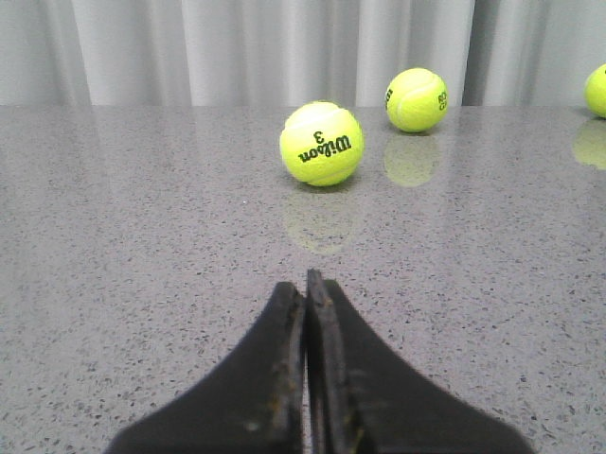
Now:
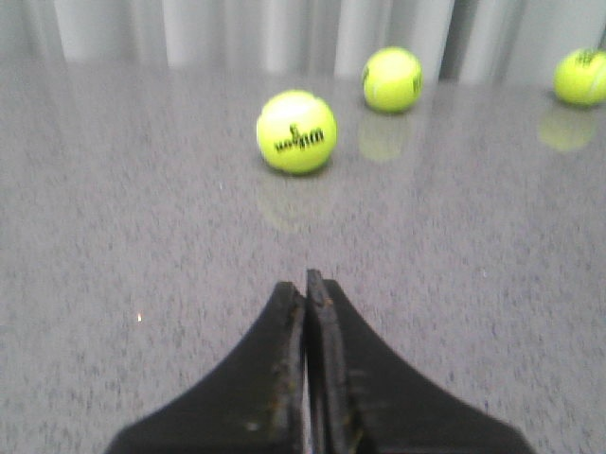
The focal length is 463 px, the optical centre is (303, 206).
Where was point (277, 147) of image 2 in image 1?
[302, 157]
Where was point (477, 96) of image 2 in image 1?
[506, 117]
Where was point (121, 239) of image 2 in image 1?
[141, 252]
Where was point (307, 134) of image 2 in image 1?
[333, 142]
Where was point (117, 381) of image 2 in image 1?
[132, 390]
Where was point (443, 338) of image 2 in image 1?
[505, 337]
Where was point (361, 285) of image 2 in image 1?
[403, 287]
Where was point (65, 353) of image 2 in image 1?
[75, 362]
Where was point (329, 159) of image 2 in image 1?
[357, 172]
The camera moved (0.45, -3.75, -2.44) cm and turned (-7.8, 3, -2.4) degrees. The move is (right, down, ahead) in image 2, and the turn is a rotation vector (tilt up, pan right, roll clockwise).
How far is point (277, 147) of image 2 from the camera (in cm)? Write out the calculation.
Same point in image 1: (302, 157)
Lens distortion: small
Without the rotation = (302, 157) rotated by (7.8, -3, 2.4) degrees = (281, 91)
Parallax in y = 91 - 147 = -56 px
Pixels from centre = 91 - 206 = -115 px
Depth = (focal length · move down - pixels from centre · move ahead) / parallax = (463 · (-3.75) - (-115) · (-2.44)) / (-56) = (-1736.25 - 280.6) / (-56) = -2016.85 / (-56) = 36.0 cm
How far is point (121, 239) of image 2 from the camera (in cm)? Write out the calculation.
Same point in image 1: (141, 252)
Lens distortion: small
Without the rotation = (141, 252) rotated by (7.8, -3, 2.4) degrees = (113, 182)
Parallax in y = 182 - 239 = -57 px
Pixels from centre = 182 - 206 = -24 px
Depth = (focal length · move down - pixels from centre · move ahead) / parallax = (463 · (-3.75) - (-24) · (-2.44)) / (-57) = (-1736.25 - 58.56) / (-57) = -1794.81 / (-57) = 31.5 cm
